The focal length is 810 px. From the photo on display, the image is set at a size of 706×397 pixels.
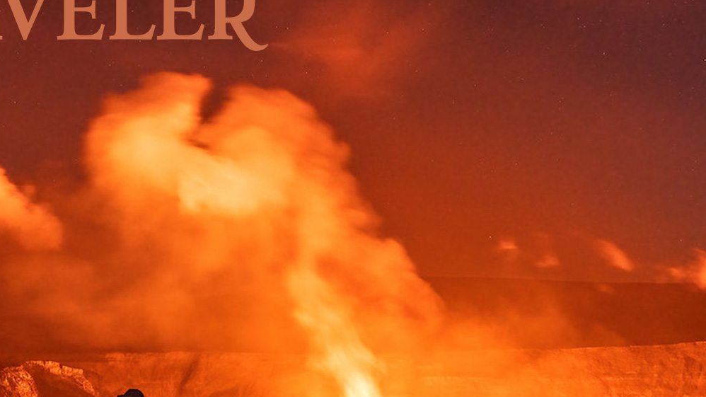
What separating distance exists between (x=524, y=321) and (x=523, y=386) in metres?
20.8

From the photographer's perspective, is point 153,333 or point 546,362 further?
point 153,333

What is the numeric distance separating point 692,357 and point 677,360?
2.70ft

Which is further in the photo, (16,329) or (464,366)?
(16,329)

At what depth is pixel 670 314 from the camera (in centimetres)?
5947

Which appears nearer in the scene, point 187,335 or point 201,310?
point 187,335

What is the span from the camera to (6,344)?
56810mm

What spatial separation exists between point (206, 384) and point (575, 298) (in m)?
38.2

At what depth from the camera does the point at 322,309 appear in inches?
1718

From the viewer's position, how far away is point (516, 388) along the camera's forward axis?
43.6 meters

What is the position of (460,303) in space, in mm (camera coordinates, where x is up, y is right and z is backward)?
(-9165, 9375, -69937)

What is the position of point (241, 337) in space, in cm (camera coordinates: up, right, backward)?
(-924, -735, -5381)

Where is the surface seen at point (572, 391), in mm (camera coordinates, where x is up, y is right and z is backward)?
(-10558, 12002, -43329)

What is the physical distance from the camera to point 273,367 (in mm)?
44499

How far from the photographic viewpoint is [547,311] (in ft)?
218

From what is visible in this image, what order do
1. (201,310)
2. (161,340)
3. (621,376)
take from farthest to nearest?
1. (201,310)
2. (161,340)
3. (621,376)

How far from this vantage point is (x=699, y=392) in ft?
138

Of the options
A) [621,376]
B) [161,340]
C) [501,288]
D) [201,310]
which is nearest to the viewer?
[621,376]

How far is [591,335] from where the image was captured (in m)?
54.1

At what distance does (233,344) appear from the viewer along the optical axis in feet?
166

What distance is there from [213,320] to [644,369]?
31.5 metres

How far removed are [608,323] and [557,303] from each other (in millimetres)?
10903

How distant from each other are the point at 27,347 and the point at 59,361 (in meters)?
14.9
